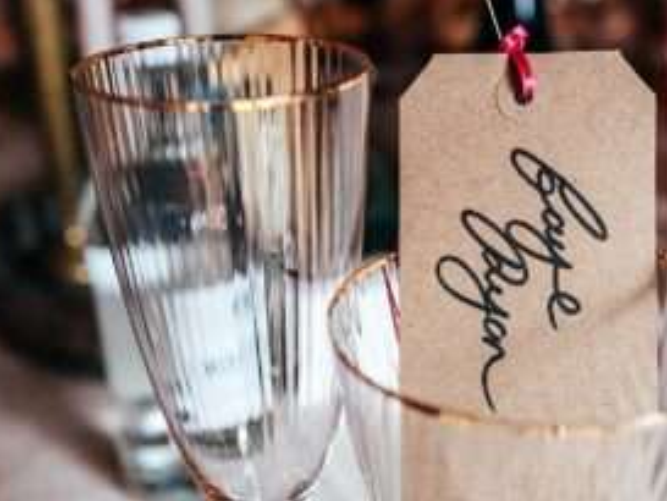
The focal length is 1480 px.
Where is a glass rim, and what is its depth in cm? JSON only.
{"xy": [546, 424], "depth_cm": 29.3}
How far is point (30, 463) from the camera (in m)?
0.586
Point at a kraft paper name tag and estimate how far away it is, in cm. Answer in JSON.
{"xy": [524, 306], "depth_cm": 33.7}
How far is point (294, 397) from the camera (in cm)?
39.8
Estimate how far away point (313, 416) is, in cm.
40.0
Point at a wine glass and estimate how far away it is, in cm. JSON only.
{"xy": [235, 270], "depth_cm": 38.6}
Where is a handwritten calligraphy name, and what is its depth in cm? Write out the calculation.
Location: (519, 257)
Edges: (484, 402), (560, 174)
Size in pixels = √((560 − 484)² + (402 − 174)²) = 240 px
Physical size ≈ 5.4 cm
Depth = focal length × physical size / size in pixels = 1480 × 5.4 / 240 = 33.3 cm
